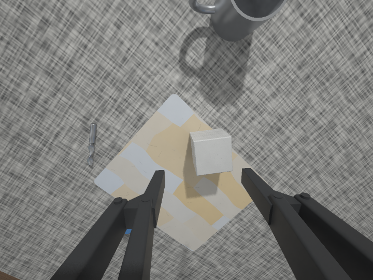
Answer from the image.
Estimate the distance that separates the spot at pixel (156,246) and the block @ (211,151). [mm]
257
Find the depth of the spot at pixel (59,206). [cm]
31.8
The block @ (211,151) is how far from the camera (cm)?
24.9
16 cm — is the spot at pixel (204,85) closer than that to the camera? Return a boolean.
false
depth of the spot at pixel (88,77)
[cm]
26.1
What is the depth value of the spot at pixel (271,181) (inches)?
13.2
